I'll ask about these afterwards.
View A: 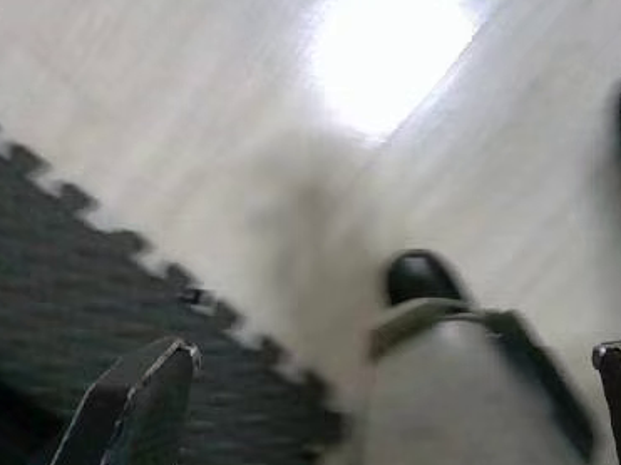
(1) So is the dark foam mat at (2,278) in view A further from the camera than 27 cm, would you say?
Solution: Yes.
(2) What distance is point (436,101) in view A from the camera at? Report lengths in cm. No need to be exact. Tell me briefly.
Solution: Somewhere near 59 cm.
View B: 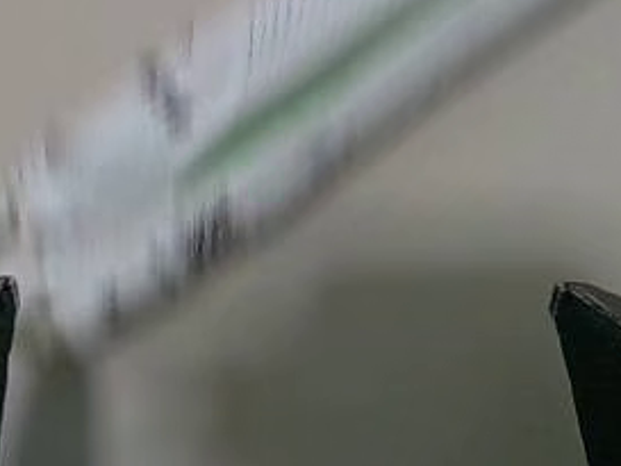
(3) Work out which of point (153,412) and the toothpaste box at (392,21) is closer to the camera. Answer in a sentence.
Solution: Point (153,412) is closer.
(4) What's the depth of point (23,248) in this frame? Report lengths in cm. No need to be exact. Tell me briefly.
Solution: Looks like 15 cm.
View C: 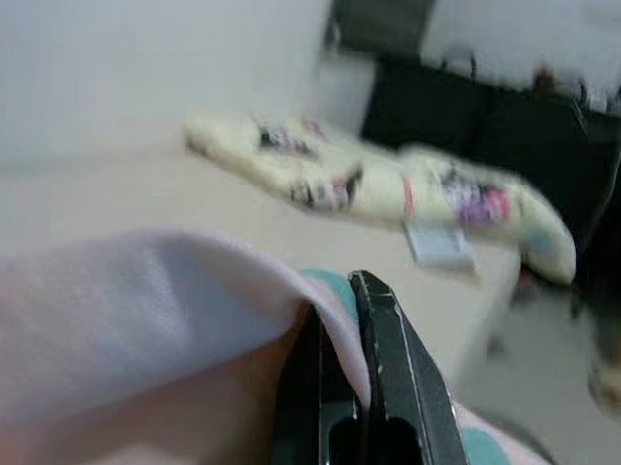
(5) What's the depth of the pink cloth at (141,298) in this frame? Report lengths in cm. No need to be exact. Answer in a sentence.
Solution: Its depth is about 7 cm.
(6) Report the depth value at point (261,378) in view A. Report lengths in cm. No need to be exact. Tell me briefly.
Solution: Close to 62 cm.
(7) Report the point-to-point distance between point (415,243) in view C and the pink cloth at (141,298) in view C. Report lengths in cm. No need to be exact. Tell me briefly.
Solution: Approximately 84 cm.
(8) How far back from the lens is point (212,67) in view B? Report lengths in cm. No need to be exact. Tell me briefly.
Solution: 17 cm or so.
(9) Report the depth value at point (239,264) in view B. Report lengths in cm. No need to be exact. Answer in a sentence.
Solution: The camera is 15 cm from point (239,264) in view B.
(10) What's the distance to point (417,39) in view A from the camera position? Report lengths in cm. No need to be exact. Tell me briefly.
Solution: Depth: 59 cm.
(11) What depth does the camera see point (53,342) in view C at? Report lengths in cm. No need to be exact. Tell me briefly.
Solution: 7 cm, roughly.
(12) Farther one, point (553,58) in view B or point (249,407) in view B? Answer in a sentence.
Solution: Point (553,58) in view B is further away.
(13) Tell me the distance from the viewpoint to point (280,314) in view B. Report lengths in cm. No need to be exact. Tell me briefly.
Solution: Around 14 cm.
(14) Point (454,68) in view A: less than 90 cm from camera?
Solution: Yes.
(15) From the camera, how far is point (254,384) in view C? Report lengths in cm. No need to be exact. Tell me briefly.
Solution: Somewhere near 8 cm.
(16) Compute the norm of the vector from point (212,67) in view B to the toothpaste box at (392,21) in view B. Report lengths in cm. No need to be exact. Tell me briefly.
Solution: Around 3 cm, point to point.
